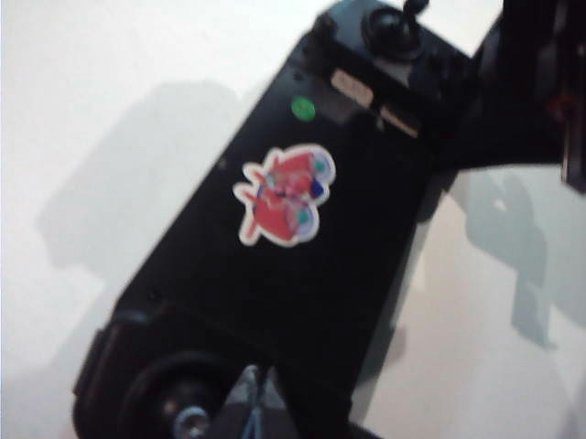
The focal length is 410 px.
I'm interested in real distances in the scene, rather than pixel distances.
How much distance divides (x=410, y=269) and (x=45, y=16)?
0.190 m

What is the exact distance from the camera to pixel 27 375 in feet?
0.425

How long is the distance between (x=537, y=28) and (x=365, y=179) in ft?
0.251

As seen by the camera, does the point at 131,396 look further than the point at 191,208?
No

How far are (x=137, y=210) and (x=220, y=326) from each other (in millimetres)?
62

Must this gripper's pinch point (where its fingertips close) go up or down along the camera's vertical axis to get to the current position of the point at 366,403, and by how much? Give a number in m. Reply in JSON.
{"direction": "down", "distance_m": 0.034}

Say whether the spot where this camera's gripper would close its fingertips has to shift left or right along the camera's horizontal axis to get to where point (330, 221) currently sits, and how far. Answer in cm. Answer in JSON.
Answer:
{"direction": "right", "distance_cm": 2.0}

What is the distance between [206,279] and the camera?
129 millimetres

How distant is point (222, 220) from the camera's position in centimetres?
14.0

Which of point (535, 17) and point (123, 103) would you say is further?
point (123, 103)

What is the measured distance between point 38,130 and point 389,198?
13.6 centimetres

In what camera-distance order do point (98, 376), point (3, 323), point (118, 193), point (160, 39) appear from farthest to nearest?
point (160, 39)
point (118, 193)
point (3, 323)
point (98, 376)

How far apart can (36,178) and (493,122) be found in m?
0.170

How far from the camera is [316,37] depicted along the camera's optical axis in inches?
7.16

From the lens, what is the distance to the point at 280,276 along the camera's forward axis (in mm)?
138

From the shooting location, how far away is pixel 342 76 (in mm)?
181

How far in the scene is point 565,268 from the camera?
0.744 feet

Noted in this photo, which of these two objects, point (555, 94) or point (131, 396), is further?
point (555, 94)

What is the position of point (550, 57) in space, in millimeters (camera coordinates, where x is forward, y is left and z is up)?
(136, -81, 53)

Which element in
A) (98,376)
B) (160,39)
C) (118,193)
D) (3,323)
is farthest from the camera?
(160,39)

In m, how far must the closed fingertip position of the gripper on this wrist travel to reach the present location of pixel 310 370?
0.036

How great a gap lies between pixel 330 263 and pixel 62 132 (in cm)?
11.3

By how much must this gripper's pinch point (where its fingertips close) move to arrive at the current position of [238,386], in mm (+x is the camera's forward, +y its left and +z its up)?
(-7, 4, 3)

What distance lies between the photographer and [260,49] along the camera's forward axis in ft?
0.670

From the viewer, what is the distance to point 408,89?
7.02 inches

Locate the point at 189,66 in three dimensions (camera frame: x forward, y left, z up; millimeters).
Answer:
(187, 50, 69)

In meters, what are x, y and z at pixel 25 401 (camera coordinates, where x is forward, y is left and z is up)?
(0.127, 0.084, -0.056)
